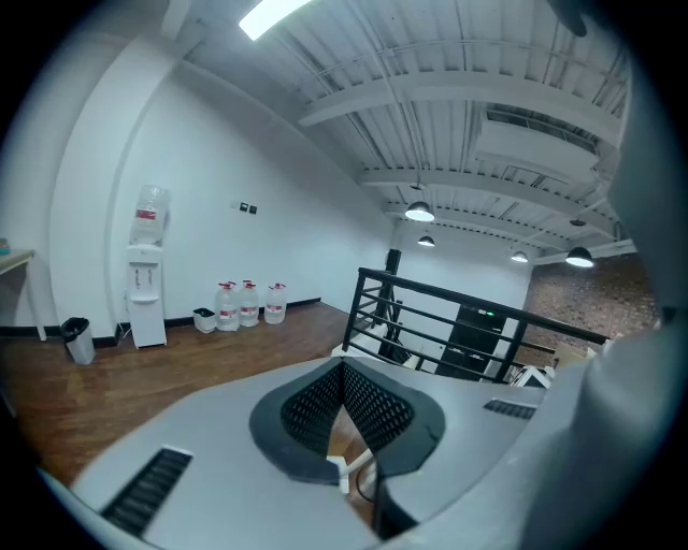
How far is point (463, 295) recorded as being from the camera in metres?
1.043

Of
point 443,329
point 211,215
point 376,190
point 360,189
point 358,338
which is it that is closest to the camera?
point 211,215

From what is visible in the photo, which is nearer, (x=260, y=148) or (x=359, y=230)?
(x=260, y=148)

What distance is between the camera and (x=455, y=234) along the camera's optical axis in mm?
4466

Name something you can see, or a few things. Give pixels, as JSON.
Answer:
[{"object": "small bin", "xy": [76, 339]}, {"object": "water dispenser", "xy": [145, 283]}]

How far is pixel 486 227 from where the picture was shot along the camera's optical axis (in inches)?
124.35

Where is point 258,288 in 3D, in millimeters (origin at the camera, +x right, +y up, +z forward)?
(-1108, -224, 1981)

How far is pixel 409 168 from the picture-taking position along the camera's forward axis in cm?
260.0

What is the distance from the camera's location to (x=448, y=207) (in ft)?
11.725

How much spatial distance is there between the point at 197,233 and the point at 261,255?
800mm

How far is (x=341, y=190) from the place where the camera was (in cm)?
280.1

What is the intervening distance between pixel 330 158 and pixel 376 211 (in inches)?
83.98

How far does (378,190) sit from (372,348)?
3.697 metres

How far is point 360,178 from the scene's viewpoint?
3.093 metres

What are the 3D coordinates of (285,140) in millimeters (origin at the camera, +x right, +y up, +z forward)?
(-735, 1680, 1671)

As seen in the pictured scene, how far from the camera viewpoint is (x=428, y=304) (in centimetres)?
480.3

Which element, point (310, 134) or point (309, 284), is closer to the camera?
point (310, 134)

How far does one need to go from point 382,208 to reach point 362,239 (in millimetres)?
1247
